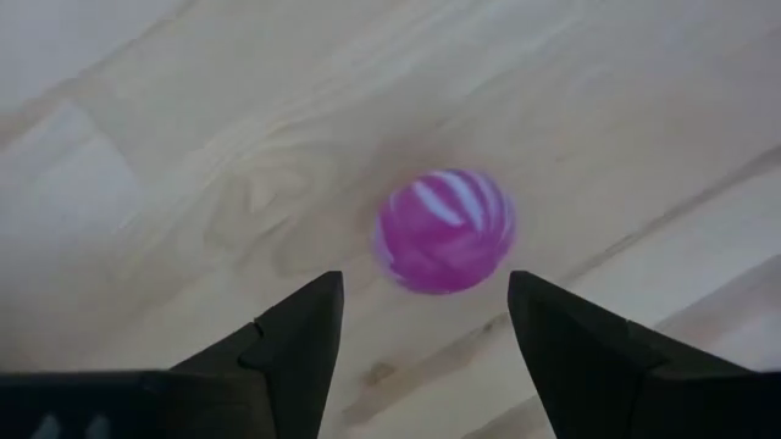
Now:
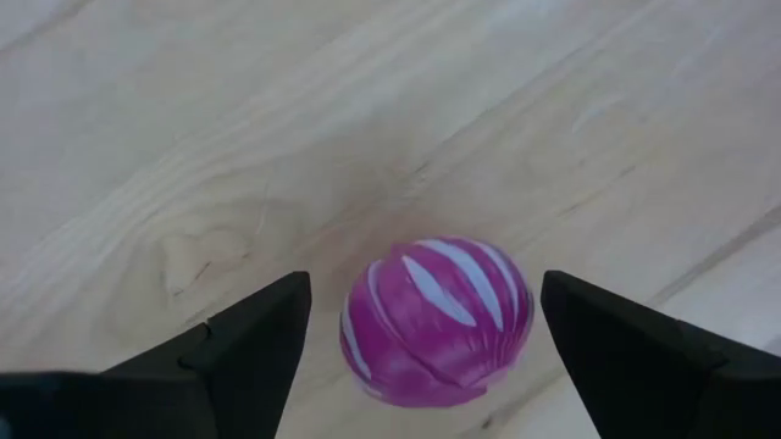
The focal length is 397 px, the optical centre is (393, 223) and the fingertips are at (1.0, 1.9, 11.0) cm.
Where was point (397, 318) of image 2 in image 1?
[411, 227]
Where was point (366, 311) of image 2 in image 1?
[391, 220]
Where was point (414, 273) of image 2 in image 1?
[422, 194]
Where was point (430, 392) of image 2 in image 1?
[437, 273]
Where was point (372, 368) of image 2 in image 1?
[395, 256]
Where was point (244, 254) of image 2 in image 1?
[305, 185]
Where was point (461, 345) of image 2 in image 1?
[456, 240]
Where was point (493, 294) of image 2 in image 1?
[478, 206]
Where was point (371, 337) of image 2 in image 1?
[394, 236]
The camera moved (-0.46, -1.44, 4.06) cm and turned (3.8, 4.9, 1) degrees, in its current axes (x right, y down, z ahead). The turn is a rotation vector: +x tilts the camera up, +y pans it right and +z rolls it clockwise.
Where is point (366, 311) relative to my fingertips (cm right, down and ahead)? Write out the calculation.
Same point in image 1: (391, 220)
Lens distortion: small
Without the rotation = (391, 220) rotated by (-3.8, -4.9, -1) degrees = (357, 247)
Parallax in y = 247 − 311 = -64 px
Pixels from centre = 247 − 223 = 24 px
Depth = (focal length × move down − pixels from centre × move ahead) / parallax = (397 × (-1.44) − 24 × 4.06) / (-64) = (-571.68 − 97.44) / (-64) = -669.12 / (-64) = 10.5 cm
Right of the camera = (x − centre x) × depth / focal length = (366 − 393) × 10.5 / 397 = -0.7 cm
Down from the camera = (y − centre y) × depth / focal length = (311 − 223) × 10.5 / 397 = 2.3 cm
From the fingertips = (right, down, depth) − fingertips = (-0.7, 2.3, 10.5) − (1.0, 1.9, 11.0) = (-1.7, 0.4, -0.5) cm
Would closing now pinch that exact spot? yes
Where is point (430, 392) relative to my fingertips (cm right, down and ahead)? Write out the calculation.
Same point in image 1: (437, 273)
Lens distortion: small
Without the rotation = (437, 273) rotated by (-3.8, -4.9, -1) degrees = (404, 299)
Parallax in y = 299 − 392 = -93 px
Pixels from centre = 299 − 223 = 76 px
Depth = (focal length × move down − pixels from centre × move ahead) / parallax = (397 × (-1.44) − 76 × 4.06) / (-93) = (-571.68 − 308.56) / (-93) = -880.24 / (-93) = 9.5 cm
Right of the camera = (x − centre x) × depth / focal length = (430 − 393) × 9.5 / 397 = 0.9 cm
Down from the camera = (y − centre y) × depth / focal length = (392 − 223) × 9.5 / 397 = 4.0 cm
From the fingertips = (right, down, depth) − fingertips = (0.9, 4.0, 9.5) − (1.0, 1.9, 11.0) = (-0.1, 2.1, -1.5) cm
Would closing now pinch that exact spot? maybe
